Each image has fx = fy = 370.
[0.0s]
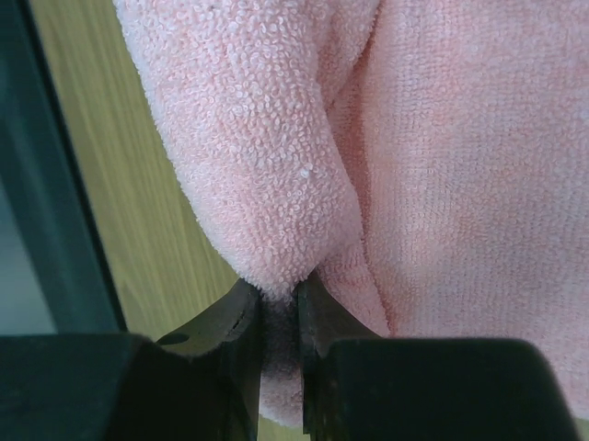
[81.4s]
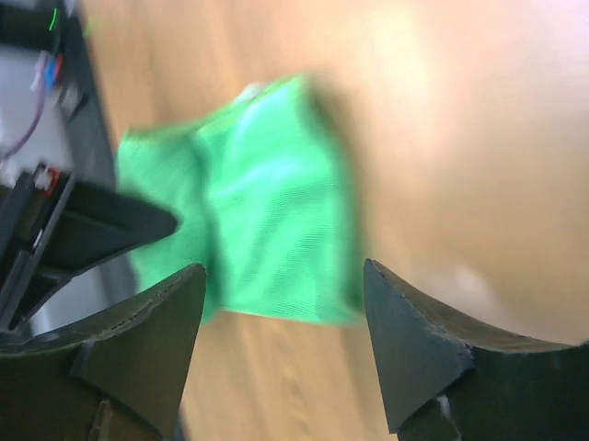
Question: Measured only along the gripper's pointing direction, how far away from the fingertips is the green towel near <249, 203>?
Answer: Counting only the direction the gripper points, the green towel near <249, 203> is ahead of the jaw tips by 3 inches.

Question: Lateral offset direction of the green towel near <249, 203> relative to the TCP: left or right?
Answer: Relative to the gripper, the green towel near <249, 203> is on the left.

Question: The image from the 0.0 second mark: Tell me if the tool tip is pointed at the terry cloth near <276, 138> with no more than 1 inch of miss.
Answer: no

